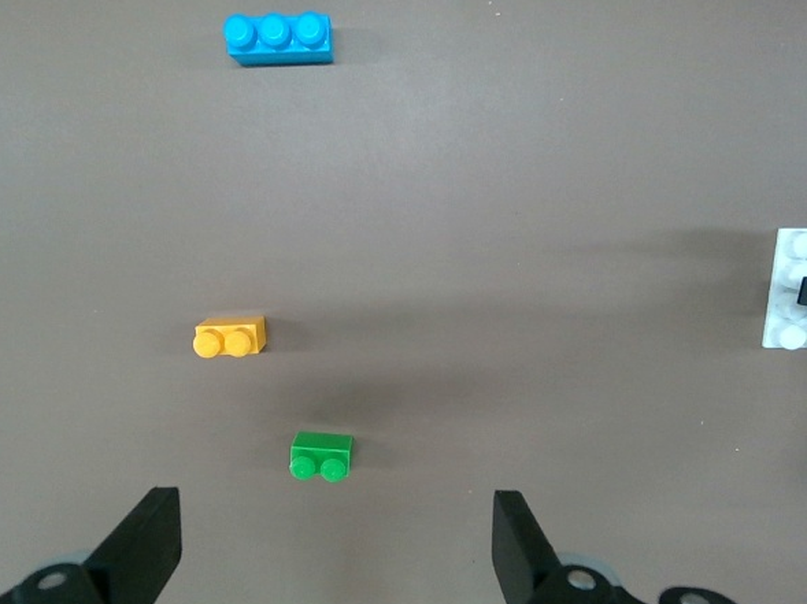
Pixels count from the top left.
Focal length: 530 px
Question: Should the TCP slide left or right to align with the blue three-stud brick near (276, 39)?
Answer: left

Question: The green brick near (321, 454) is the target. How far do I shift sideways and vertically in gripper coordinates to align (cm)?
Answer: 4.5 centimetres left / 13.4 centimetres down

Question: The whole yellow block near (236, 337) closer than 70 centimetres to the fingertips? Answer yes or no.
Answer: yes

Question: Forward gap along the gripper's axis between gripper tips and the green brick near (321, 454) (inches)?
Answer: 15.3 inches

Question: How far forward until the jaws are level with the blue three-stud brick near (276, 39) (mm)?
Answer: 334 millimetres

